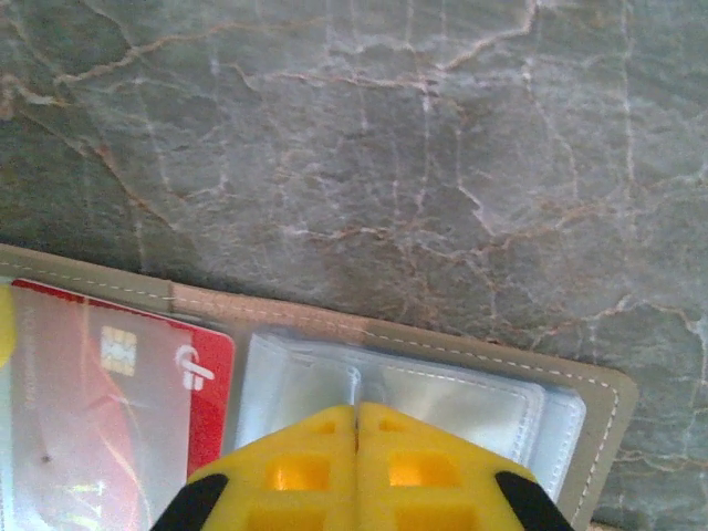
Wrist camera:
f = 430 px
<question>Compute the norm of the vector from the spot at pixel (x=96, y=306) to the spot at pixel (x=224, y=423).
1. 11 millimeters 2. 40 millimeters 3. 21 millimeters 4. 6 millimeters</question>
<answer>2</answer>
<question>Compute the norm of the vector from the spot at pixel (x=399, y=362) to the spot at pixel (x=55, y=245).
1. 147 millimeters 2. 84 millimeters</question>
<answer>2</answer>
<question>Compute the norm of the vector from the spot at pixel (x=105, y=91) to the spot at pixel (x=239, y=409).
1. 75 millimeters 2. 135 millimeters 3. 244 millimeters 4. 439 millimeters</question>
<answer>1</answer>
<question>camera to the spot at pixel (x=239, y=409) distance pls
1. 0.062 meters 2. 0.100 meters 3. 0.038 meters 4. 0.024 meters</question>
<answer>2</answer>
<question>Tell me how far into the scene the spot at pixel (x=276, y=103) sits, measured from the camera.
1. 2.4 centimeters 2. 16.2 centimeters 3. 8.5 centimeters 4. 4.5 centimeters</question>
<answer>3</answer>
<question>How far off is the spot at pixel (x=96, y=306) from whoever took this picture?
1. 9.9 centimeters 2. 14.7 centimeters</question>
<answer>1</answer>
